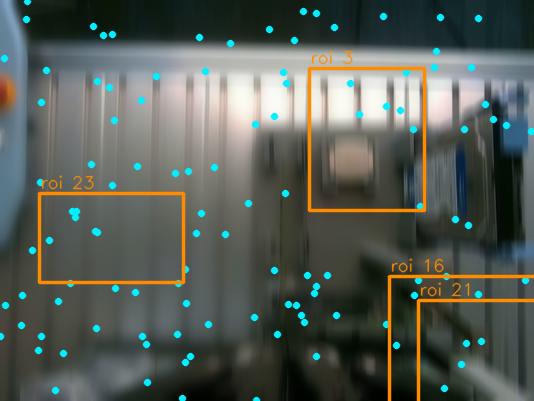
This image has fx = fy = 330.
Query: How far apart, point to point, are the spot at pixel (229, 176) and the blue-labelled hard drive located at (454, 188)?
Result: 23.1 cm
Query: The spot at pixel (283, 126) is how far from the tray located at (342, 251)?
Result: 16.0 cm
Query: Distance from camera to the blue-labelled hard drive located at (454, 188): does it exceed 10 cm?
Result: Yes
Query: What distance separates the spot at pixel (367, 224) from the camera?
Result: 37.9 cm
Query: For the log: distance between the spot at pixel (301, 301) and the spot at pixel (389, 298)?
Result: 9.8 cm
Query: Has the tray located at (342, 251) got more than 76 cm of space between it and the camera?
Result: No
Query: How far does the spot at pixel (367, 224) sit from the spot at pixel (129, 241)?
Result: 27.6 cm
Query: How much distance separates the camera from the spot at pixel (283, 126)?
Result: 38.2 cm
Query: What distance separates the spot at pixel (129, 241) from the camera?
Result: 38.0 cm
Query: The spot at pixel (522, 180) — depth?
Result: 23.5 cm
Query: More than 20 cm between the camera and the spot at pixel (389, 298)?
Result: Yes
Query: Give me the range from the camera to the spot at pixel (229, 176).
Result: 38.4 cm
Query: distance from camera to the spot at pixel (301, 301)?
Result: 32.7 cm
